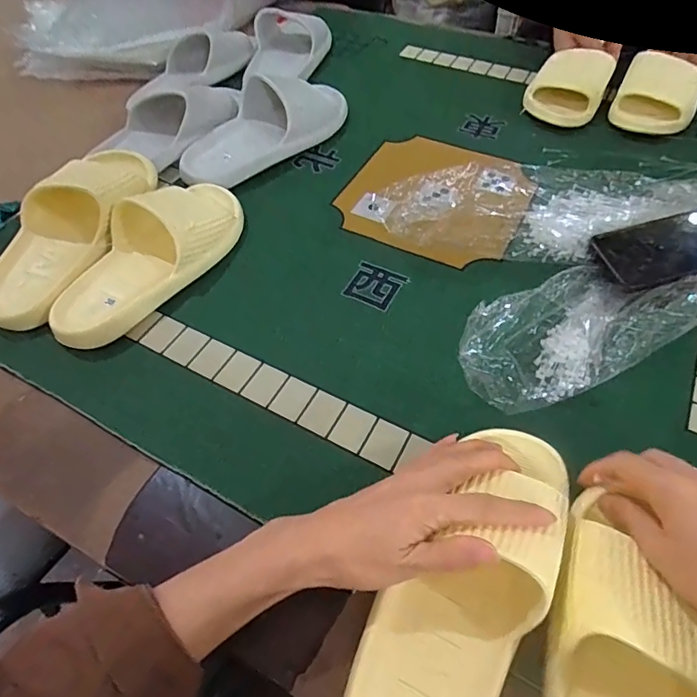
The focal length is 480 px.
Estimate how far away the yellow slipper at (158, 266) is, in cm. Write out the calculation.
Edges: (49, 328), (229, 190)
True span across the view ≈ 24.0 cm
Apparent span = sqrt((229 - 49)^2 + (328 - 190)^2) = 227 px
Distance from the camera = focal length * true span / apparent span = 480 * 24.0 / 227 = 50.7 cm
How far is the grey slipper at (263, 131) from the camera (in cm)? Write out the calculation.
Edges: (179, 177), (343, 95)
True span across the view ≈ 24.5 cm
Apparent span = sqrt((343 - 179)^2 + (177 - 95)^2) = 183 px
Distance from the camera = focal length * true span / apparent span = 480 * 24.5 / 183 = 64.3 cm
